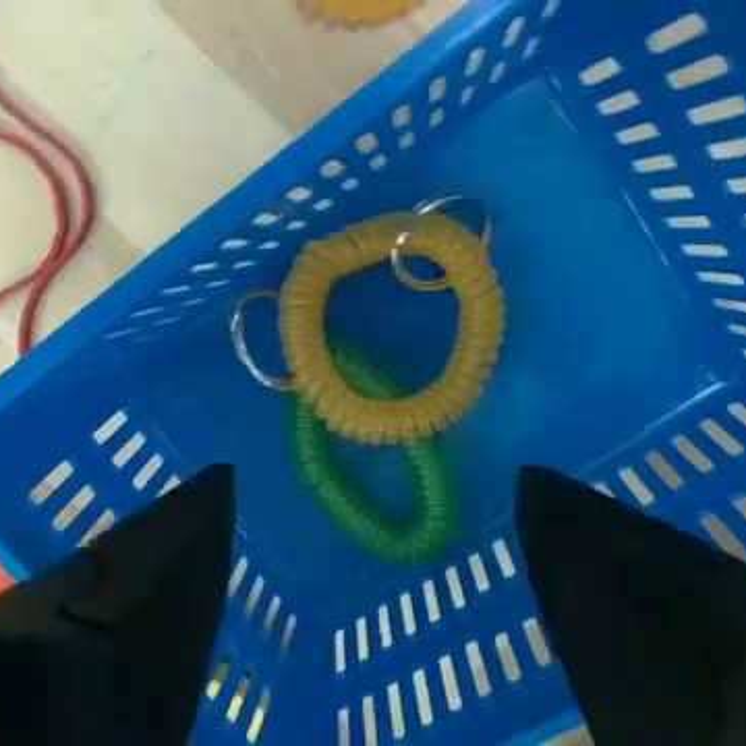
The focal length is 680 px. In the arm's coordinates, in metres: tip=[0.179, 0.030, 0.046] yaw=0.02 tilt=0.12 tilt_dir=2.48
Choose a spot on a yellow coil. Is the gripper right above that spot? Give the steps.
Yellow coil: at (369, 421)
Going straight down, the gripper lands at: (381, 404)
Offset right in the image ≈ -0.003 m
Offset up in the image ≈ -0.004 m
Image right, in the arm's axes = (cos(yaw), sin(yaw)) = (cos(0.02), sin(0.02)) = (1.000, 0.020)
Image up, in the arm's axes = (-sin(yaw), cos(yaw)) = (-0.020, 1.000)
Move = offset right × image right + offset up × image up = -0.003 × (1.000, 0.020) + (-0.004) × (-0.020, 1.000) = (-0.003, -0.004) m
Target = tip + move = (0.179, 0.030) + (-0.003, -0.004) = (0.176, 0.026) m
Length of the move = √((-0.003)² + (-0.004)²) = 0.005 m
Lined up (within 0.02 m)? 0.005 < 0.02, so yes
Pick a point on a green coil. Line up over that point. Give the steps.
Green coil: at (407, 539)
Going straight down, the gripper lands at: (381, 404)
Offset right in the image ≈ 0.007 m
Offset up in the image ≈ -0.040 m
Image right, in the arm's axes = (cos(yaw), sin(yaw)) = (cos(0.02), sin(0.02)) = (1.000, 0.020)
Image up, in the arm's axes = (-sin(yaw), cos(yaw)) = (-0.020, 1.000)
Move = offset right × image right + offset up × image up = 0.007 × (1.000, 0.020) + (-0.040) × (-0.020, 1.000) = (0.008, -0.040) m
Target = tip + move = (0.179, 0.030) + (0.008, -0.040) = (0.187, -0.010) m
Length of the move = √(0.008² + (-0.040)²) = 0.041 m
Lined up to begin with (within 0.02 m)? 0.041 ≥ 0.02, so no
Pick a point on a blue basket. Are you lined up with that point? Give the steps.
Blue basket: at (734, 376)
Going straight down, the gripper lands at: (381, 404)
Offset right in the image ≈ 0.081 m
Offset up in the image ≈ 0.005 m
Image right, in the arm's axes = (cos(yaw), sin(yaw)) = (cos(0.02), sin(0.02)) = (1.000, 0.020)
Image up, in the arm's axes = (-sin(yaw), cos(yaw)) = (-0.020, 1.000)
Move = offset right × image right + offset up × image up = 0.081 × (1.000, 0.020) + 0.005 × (-0.020, 1.000) = (0.081, 0.007) m
Target = tip + move = (0.179, 0.030) + (0.081, 0.007) = (0.260, 0.037) m
Length of the move = √(0.081² + 0.007²) = 0.081 m
Lined up (within 0.02 m)? 0.081 ≥ 0.02, so no
